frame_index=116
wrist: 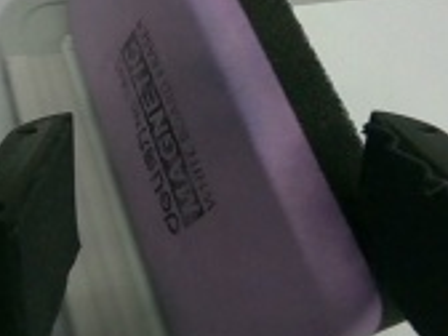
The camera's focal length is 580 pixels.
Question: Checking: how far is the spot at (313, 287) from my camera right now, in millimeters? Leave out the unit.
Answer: 100

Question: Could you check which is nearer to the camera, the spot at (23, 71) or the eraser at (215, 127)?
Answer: eraser at (215, 127)

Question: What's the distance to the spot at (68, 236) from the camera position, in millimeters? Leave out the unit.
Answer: 96

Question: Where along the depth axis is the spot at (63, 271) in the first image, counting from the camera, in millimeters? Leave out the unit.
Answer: 94

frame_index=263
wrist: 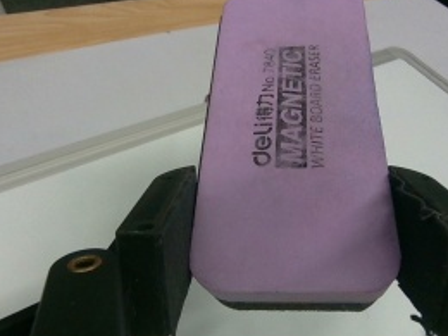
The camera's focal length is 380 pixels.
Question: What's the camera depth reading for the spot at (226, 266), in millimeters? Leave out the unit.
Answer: 88

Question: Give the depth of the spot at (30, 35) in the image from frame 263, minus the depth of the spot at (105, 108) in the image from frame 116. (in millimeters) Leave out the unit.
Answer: 202

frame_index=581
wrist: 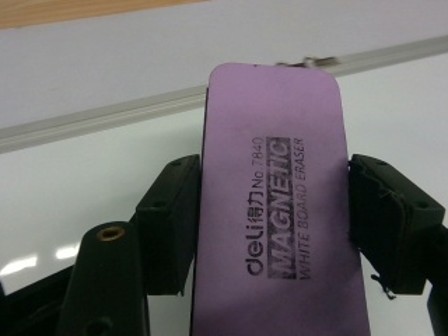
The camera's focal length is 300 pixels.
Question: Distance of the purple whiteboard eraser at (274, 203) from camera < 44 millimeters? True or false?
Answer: False.

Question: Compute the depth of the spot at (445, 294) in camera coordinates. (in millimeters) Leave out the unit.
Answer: 59

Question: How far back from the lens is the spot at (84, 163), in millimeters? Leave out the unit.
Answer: 180

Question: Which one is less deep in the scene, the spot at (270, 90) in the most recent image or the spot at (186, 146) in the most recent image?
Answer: spot at (270, 90) in the most recent image

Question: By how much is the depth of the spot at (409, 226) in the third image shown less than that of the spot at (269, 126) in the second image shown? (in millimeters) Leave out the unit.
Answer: 41

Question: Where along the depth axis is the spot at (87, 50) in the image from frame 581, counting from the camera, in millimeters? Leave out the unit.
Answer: 239

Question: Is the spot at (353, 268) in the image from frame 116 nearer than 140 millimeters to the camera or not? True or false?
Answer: True.

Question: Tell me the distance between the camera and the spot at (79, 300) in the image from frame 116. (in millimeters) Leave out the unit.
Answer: 132

